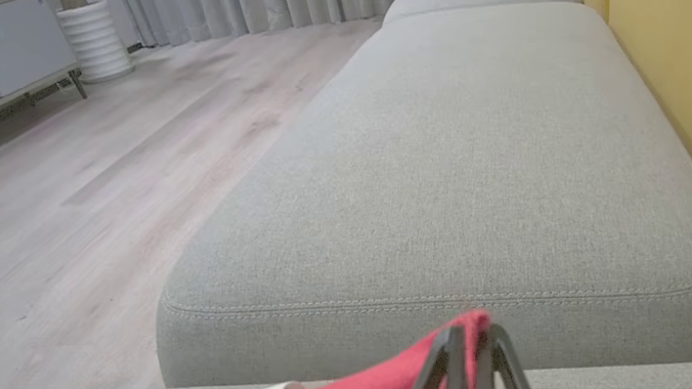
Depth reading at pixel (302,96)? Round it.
Somewhere near 2.2 m.

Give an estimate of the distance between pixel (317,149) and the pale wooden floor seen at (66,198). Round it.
I get 1.4 m.

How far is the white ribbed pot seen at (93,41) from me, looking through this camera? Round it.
Approximately 3.1 m.

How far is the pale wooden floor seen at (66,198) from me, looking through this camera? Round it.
1.8 m or so.

